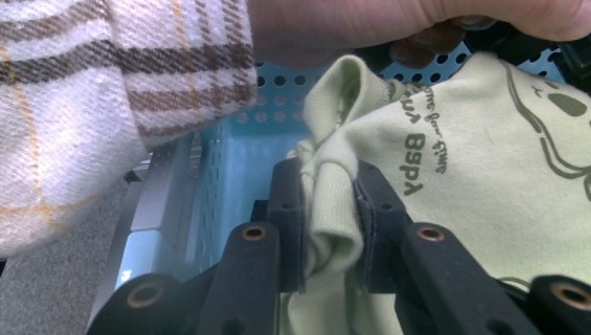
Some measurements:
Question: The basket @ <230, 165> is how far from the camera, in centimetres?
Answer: 24.2 centimetres.

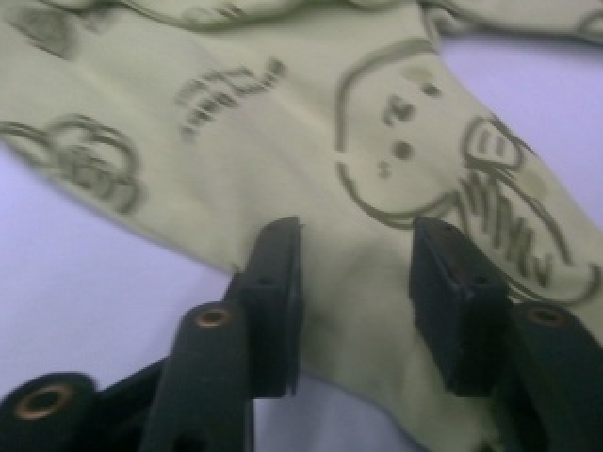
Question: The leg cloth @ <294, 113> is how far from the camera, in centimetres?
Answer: 14.1 centimetres.

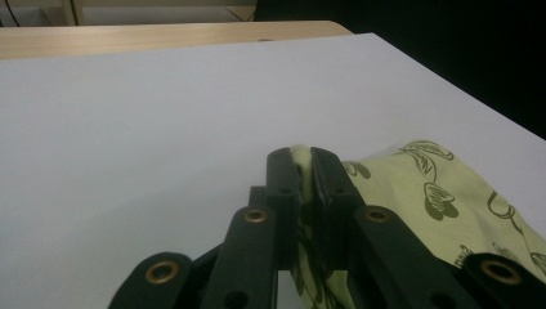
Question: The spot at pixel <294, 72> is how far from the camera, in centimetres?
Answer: 34.9 centimetres.

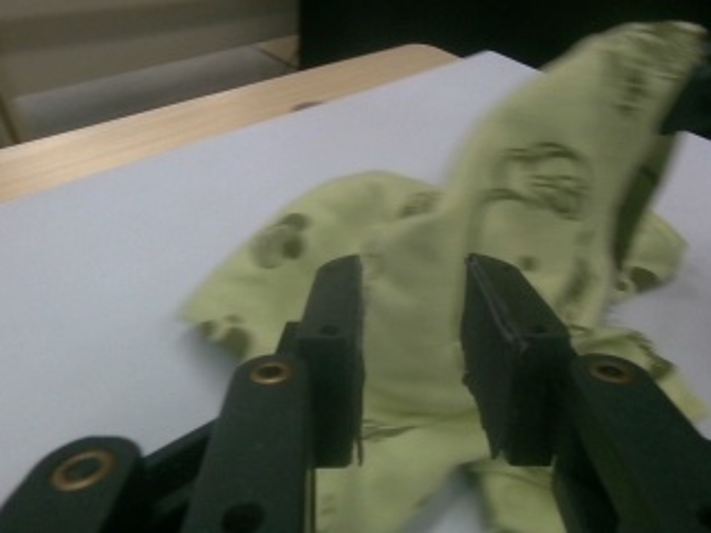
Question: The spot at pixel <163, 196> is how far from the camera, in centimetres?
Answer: 30.1 centimetres.

